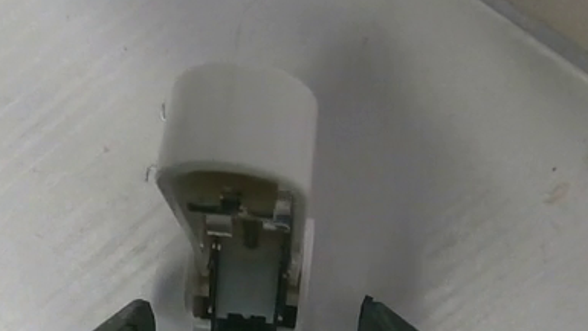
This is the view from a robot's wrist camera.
camera range to the stapler at x=239, y=255 (millimeters):
131
the stapler at x=239, y=255 side-to-side offset (millimeters):
4 left
